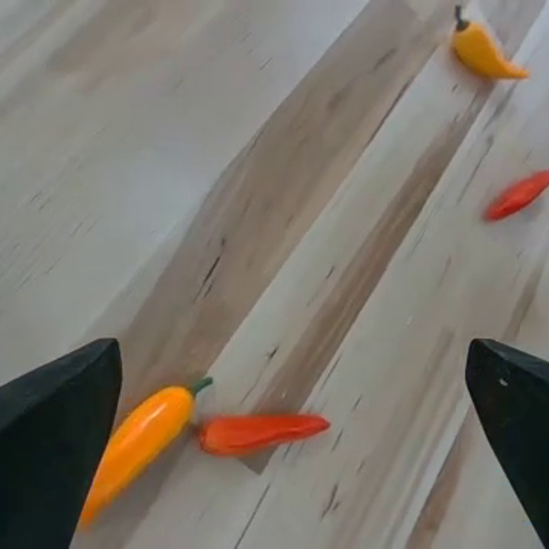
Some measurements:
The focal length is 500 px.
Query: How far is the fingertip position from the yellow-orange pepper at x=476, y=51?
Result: Roughly 23.6 cm
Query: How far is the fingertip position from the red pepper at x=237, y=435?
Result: Roughly 8.0 cm
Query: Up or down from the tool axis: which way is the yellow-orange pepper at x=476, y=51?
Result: Up
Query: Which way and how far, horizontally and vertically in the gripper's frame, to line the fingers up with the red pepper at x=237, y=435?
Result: Left: 1.7 cm and down: 5.8 cm
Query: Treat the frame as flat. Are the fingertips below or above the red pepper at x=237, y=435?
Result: Above
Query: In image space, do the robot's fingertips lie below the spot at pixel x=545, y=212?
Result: Yes
